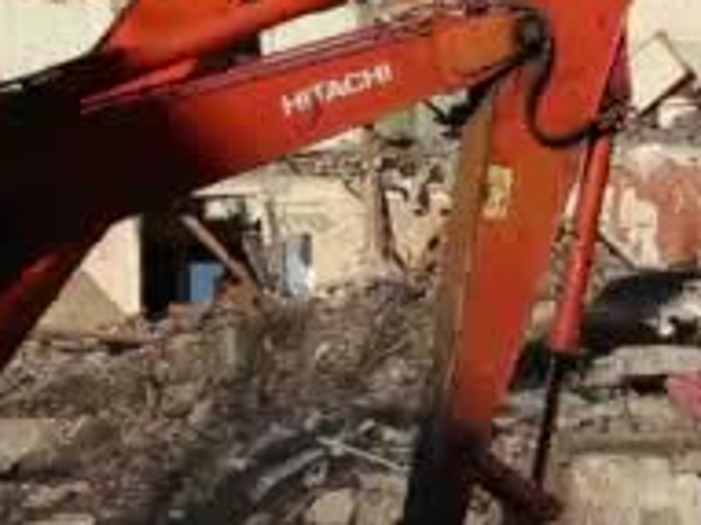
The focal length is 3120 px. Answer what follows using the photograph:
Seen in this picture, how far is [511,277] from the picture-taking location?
13725 millimetres

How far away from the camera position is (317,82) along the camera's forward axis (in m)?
12.0

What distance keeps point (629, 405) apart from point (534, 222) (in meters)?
12.4

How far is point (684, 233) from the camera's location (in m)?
34.1

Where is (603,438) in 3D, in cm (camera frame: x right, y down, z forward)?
(196, 137, 2417)

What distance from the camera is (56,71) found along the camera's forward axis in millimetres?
11621

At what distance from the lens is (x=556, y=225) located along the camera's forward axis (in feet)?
45.5

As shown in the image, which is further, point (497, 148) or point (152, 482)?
point (152, 482)

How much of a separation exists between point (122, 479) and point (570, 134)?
11.6 meters

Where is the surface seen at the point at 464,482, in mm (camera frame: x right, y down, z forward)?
(510, 987, 14019)

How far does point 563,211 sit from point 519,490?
5.11ft

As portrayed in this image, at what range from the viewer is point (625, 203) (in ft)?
111

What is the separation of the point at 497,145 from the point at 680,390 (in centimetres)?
1338

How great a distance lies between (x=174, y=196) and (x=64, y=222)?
0.42m

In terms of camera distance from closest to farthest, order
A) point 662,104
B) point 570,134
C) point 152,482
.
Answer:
point 570,134 → point 152,482 → point 662,104

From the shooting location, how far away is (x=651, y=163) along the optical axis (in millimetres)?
34270

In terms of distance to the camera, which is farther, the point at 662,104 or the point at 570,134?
the point at 662,104

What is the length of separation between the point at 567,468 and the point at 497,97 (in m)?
10.6

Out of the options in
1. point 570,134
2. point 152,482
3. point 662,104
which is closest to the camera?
point 570,134

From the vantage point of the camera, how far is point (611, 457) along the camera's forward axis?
78.8 ft

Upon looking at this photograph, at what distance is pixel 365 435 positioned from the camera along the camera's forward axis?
23950 millimetres

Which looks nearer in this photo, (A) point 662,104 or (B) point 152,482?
(B) point 152,482

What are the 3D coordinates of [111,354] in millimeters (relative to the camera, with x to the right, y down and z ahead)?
(-2262, 872, 30037)
